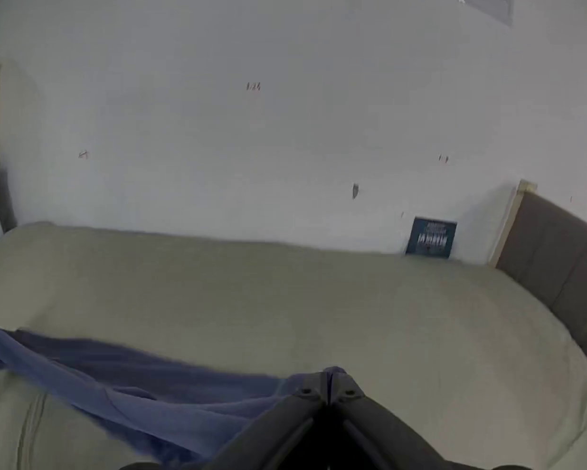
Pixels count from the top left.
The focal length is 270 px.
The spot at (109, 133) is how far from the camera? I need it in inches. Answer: 29.7 in.
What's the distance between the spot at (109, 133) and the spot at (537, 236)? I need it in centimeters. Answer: 143.1 cm.
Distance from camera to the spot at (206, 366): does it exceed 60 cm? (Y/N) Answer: N.
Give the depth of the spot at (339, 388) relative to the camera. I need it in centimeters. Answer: 9.0 cm.
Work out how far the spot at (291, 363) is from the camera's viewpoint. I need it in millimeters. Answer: 417 mm.
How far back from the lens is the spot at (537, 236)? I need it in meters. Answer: 0.601 m.
